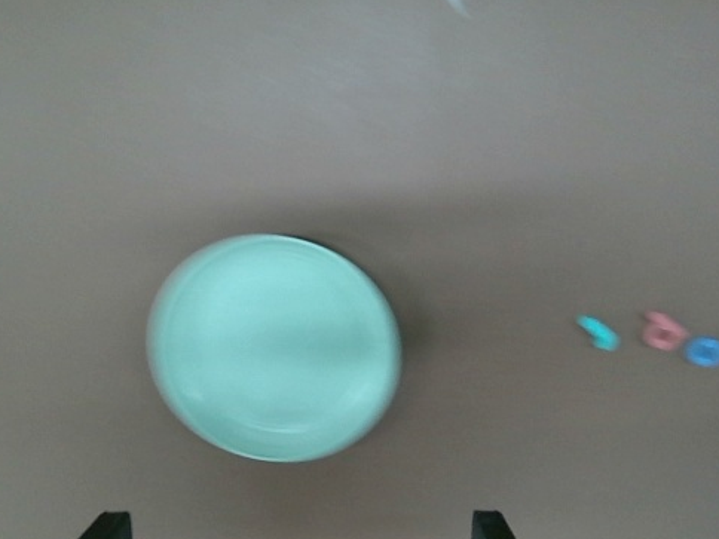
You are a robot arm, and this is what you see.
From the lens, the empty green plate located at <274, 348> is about 18.9 inches away.
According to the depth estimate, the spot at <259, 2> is 16.9 inches from the camera.
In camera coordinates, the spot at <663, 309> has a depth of 18.8 inches.
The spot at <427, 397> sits 19.5 inches from the camera.
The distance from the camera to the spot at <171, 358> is 18.4 inches.
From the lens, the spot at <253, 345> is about 18.9 inches away.
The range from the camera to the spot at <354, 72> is 17.3 inches.
